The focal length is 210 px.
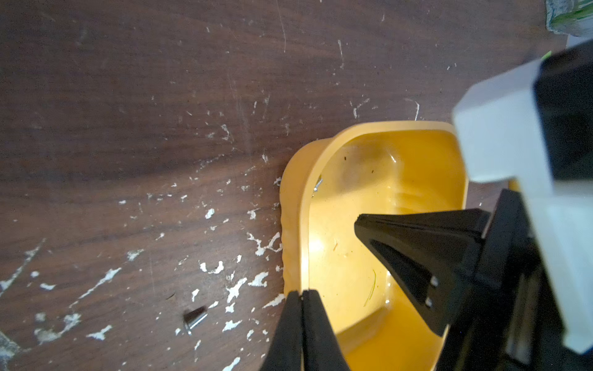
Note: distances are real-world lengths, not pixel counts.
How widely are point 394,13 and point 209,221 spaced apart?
0.239 metres

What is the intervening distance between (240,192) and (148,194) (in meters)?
0.058

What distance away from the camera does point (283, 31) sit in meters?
0.153

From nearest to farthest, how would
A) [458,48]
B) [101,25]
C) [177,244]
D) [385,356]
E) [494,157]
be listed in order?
[494,157]
[101,25]
[177,244]
[385,356]
[458,48]

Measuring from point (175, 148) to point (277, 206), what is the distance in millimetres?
85

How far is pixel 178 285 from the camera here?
0.151m

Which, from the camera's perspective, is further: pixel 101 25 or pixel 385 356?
pixel 385 356

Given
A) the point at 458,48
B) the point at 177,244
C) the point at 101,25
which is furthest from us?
the point at 458,48

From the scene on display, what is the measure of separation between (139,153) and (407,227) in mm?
168

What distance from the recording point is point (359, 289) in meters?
0.224

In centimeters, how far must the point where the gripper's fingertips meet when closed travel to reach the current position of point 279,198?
9.0

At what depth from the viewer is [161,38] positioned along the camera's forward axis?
0.123 meters

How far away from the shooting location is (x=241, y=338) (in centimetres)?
18.2

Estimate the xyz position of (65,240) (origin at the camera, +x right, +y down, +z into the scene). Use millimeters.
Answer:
(-135, 31, 119)

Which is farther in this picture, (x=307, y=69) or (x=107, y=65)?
(x=307, y=69)

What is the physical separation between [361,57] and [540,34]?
37.1 cm

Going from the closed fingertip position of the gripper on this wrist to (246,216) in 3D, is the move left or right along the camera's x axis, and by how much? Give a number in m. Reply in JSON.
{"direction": "left", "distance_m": 0.041}

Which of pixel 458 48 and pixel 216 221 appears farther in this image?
pixel 458 48

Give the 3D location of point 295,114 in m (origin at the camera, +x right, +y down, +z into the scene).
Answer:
(-0.003, -0.052, 0.169)

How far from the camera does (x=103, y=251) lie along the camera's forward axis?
0.128 meters

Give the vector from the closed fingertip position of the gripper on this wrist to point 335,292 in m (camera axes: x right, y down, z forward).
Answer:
(0.038, 0.054, 0.116)

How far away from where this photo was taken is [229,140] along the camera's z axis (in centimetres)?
15.0

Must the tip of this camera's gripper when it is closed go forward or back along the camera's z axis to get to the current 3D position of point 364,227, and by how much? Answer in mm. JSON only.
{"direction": "forward", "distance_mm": 51}

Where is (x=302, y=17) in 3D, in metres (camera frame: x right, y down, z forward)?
(0.003, -0.118, 0.158)

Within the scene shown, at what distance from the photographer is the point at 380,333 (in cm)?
23.9

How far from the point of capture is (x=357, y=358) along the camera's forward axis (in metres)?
0.222

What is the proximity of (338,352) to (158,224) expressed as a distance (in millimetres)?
133
